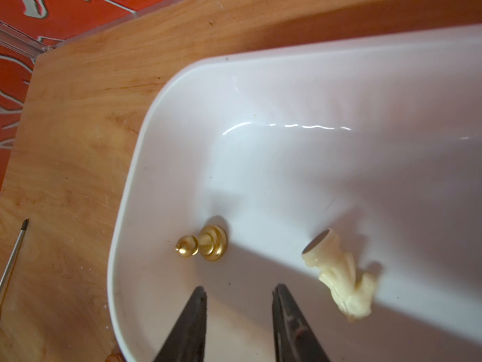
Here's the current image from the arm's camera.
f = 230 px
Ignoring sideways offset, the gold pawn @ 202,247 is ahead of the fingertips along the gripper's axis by 64 mm.
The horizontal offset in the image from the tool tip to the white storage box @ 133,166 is 72 mm left.
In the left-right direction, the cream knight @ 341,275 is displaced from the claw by 53 mm right.
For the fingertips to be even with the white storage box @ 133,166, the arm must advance 73 mm.
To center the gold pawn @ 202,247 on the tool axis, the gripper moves 30 mm left and 37 mm down.
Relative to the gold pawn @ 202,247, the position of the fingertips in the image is lower.
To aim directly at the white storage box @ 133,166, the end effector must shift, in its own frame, up.
